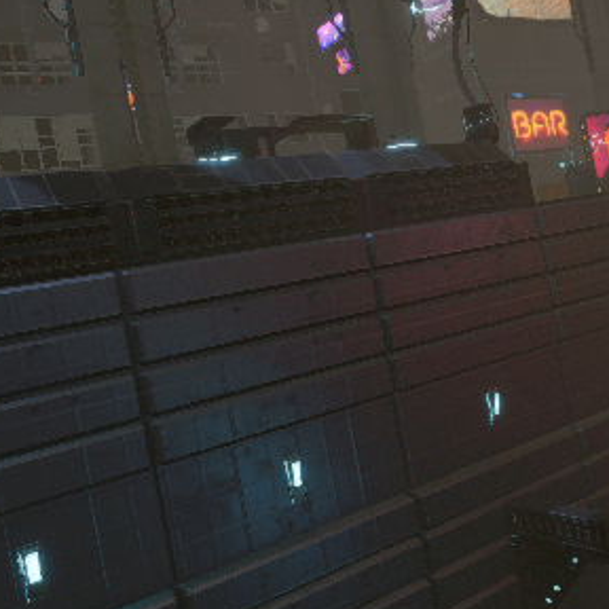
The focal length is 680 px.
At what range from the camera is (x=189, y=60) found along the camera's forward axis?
27.1 m

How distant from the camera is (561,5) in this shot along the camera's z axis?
38.7 metres

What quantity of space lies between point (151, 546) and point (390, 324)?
7.13m

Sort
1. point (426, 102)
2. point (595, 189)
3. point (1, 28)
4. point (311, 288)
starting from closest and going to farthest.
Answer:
point (311, 288) < point (1, 28) < point (595, 189) < point (426, 102)

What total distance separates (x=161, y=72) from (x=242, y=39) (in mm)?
11057

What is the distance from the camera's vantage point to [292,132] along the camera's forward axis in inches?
809

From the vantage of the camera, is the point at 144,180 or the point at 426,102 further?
the point at 426,102

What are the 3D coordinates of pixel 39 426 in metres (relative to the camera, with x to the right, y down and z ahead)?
(-4.49, 2.05, 10.84)

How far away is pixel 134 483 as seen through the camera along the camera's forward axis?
1197 cm

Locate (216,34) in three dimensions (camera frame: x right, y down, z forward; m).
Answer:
(-3.65, -10.80, 26.99)

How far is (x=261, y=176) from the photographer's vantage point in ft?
49.0

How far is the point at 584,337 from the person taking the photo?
20.2 metres

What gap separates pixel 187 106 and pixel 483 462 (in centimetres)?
1683

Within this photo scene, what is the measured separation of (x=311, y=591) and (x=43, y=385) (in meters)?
6.95

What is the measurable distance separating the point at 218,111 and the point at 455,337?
14.6 metres

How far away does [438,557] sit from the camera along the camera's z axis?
15891mm

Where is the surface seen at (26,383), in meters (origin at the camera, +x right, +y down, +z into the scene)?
(-4.69, 1.33, 10.78)

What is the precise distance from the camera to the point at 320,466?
14452 millimetres

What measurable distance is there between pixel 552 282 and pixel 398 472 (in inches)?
284

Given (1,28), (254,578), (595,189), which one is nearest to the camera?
(254,578)

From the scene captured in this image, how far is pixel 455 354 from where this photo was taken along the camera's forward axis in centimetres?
1683

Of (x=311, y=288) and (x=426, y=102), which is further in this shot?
(x=426, y=102)

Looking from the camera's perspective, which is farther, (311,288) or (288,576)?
(311,288)
